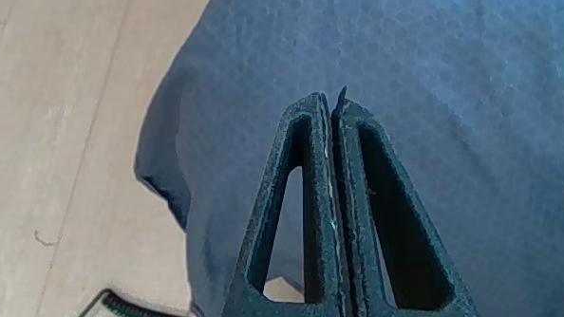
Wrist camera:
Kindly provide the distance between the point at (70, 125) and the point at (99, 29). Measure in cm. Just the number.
19.9
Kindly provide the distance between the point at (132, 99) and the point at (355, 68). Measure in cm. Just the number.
80.1
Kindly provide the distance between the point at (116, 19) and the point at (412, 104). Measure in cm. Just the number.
92.1
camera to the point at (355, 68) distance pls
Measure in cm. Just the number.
31.4
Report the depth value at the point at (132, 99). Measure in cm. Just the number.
105.6
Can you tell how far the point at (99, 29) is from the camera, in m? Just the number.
1.117
